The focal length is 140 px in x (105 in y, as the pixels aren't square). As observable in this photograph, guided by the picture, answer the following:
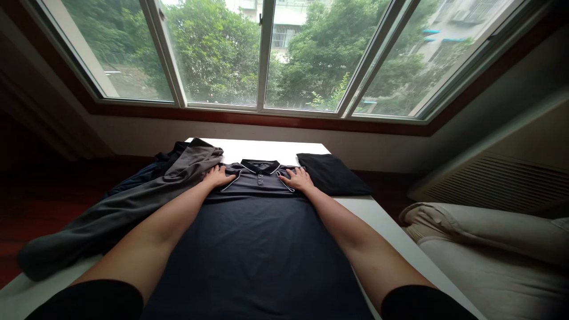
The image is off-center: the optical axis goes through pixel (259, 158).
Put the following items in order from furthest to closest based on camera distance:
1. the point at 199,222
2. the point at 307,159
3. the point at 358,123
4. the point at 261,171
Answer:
the point at 358,123, the point at 307,159, the point at 261,171, the point at 199,222

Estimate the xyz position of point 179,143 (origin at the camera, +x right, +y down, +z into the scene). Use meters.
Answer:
(-0.404, -0.102, 0.696)

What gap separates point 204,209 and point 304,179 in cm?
37.9

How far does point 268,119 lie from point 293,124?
0.35 metres

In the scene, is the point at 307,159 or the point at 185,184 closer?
the point at 185,184

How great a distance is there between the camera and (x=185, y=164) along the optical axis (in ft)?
2.00

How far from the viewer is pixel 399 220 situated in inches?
44.54

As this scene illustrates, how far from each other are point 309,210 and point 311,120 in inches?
55.06

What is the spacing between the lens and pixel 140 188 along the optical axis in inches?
18.35

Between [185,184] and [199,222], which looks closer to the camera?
[199,222]

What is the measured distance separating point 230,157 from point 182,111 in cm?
124.9

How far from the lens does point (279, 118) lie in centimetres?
154.8

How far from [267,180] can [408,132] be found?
198.5cm

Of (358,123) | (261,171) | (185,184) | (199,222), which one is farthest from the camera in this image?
(358,123)

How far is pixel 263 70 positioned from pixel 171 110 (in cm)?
115.4

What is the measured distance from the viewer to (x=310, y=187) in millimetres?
485

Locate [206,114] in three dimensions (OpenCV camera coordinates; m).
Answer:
(-0.605, -0.675, 1.565)

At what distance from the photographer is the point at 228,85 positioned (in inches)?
202.44

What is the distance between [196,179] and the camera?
52.1 cm

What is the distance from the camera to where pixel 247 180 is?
0.57m

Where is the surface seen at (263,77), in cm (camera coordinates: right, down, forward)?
(2.4, -78.5, 100.1)

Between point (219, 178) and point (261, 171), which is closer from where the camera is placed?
point (219, 178)

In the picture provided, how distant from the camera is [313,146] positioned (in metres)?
0.83
